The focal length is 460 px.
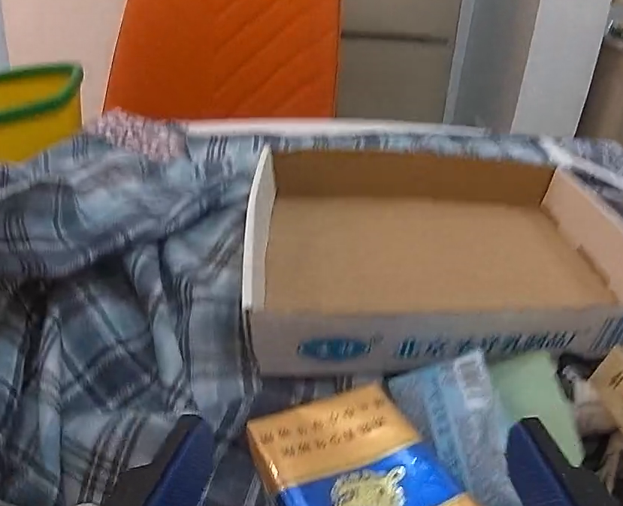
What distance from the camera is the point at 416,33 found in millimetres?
1000

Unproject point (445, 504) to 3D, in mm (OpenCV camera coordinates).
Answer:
(37, 72, 114)

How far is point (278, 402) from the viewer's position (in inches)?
7.55

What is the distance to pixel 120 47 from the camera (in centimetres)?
63.9

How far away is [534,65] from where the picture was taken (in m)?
1.113

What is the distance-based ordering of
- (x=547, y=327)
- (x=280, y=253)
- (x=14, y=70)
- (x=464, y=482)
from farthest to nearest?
(x=14, y=70), (x=280, y=253), (x=547, y=327), (x=464, y=482)

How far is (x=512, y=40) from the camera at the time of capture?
1.174 m

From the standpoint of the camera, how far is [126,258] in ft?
0.843

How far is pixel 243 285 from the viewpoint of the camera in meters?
0.196

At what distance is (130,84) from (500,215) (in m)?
0.588

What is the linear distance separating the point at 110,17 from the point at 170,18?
100.2cm

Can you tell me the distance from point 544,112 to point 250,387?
51.57 inches

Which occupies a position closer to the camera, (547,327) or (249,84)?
(547,327)

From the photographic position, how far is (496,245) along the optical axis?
310 mm

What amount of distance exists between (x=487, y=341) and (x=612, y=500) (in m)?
0.134

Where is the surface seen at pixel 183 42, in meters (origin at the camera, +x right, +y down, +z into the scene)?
(-0.194, -0.316, 0.621)

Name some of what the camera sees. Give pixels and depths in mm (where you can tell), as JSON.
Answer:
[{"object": "green envelope", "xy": [530, 398], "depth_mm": 177}, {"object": "clear blue sachet", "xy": [463, 420]}, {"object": "empty cardboard box", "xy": [433, 255], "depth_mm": 294}, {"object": "blue plaid shirt", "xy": [5, 278]}]

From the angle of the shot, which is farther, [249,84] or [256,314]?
[249,84]
